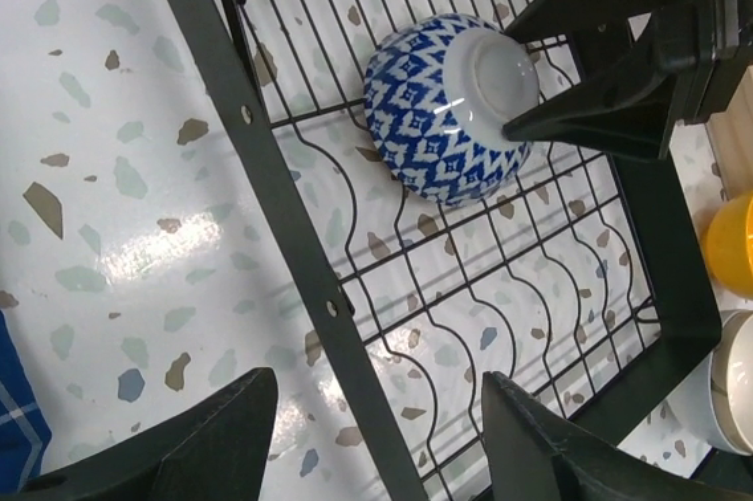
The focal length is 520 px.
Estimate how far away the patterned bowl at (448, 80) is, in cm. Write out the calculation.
True size ≈ 10.3 cm
Edge pixels: (452, 15), (452, 204)
Apparent size = 204 - 15 = 189 px
Distance from the camera = focal length * true size / apparent size = 520 * 10.3 / 189 = 28.3 cm
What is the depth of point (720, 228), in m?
0.471
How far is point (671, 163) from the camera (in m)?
0.370
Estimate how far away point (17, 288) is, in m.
0.229
